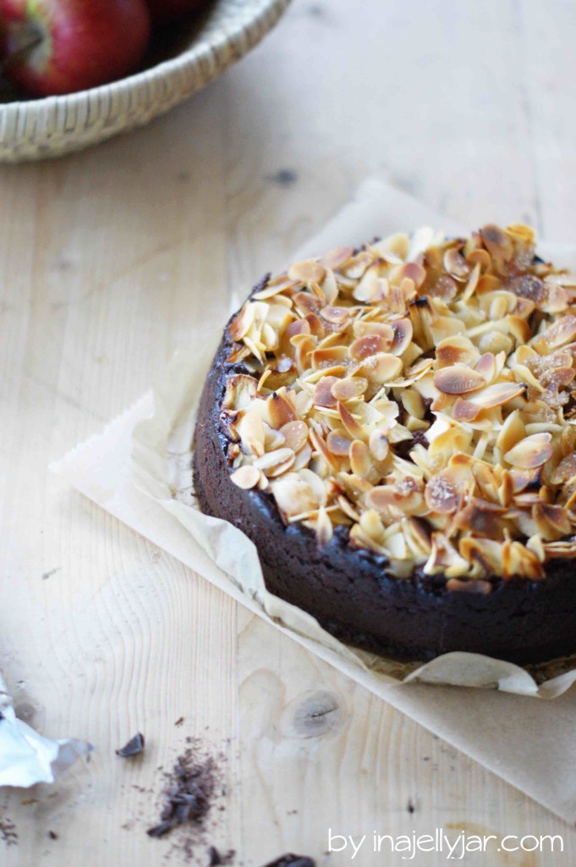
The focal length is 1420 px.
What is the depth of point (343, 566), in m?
0.517
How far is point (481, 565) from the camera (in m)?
0.503
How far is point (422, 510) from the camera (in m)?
0.518
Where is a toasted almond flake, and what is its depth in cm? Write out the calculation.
Pixel: (496, 394)
Endpoints: (469, 401), (525, 387)
Apparent span = sqrt((525 - 469)**2 + (401 - 387)**2) = 58 px
Actual span ~ 2.2 cm
Depth = focal length * actual span / apparent span = 1420 * 2.2 / 58 = 53.9 cm
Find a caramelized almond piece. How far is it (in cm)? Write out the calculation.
Pixel: (458, 380)
Endpoints: (434, 380), (485, 380)
Apparent span = 485 - 434 = 51 px
Actual span ~ 2.0 cm
Depth = focal length * actual span / apparent span = 1420 * 2.0 / 51 = 55.7 cm
